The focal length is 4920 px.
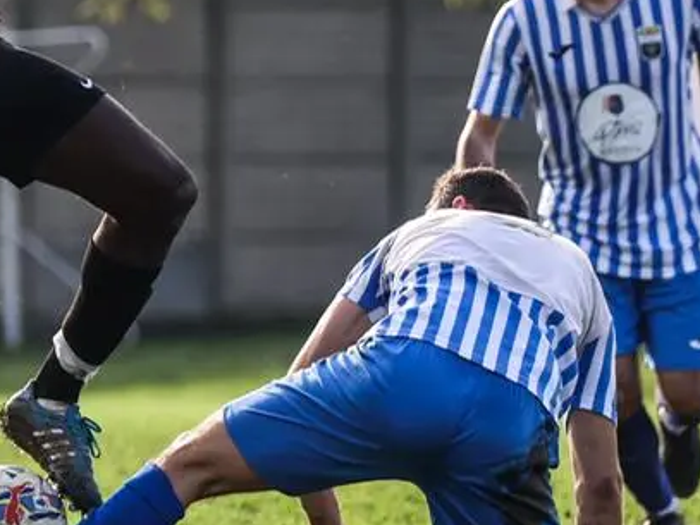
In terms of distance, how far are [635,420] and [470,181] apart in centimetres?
520

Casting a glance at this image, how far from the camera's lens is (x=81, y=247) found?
4897 centimetres

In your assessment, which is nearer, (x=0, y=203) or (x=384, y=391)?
(x=384, y=391)

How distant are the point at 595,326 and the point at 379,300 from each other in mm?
567

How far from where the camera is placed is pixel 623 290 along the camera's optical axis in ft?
59.0

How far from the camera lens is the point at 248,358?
45632 mm

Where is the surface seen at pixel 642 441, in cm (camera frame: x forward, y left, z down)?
(1810, -107, 66)

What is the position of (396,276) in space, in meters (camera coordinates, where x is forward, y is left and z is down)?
(12.56, -0.12, 0.04)

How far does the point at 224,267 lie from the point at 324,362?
38.1m

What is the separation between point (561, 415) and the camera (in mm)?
12740

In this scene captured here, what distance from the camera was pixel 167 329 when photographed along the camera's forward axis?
165 ft

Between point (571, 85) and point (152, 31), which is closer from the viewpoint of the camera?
point (571, 85)

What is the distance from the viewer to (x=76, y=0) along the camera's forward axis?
49.6m

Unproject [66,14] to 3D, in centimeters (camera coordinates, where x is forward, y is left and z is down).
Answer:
(4947, 286, -249)

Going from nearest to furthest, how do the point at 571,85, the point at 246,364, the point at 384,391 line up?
1. the point at 384,391
2. the point at 571,85
3. the point at 246,364

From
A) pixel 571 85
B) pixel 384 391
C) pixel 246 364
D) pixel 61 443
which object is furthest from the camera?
pixel 246 364

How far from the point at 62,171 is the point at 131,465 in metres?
8.91

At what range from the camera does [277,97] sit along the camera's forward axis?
1993 inches

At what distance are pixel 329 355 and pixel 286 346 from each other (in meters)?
35.3

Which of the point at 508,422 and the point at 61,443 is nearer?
the point at 508,422

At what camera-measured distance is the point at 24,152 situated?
14.1 meters

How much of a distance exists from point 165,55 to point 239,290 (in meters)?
2.52

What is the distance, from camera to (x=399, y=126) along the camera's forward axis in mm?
51247
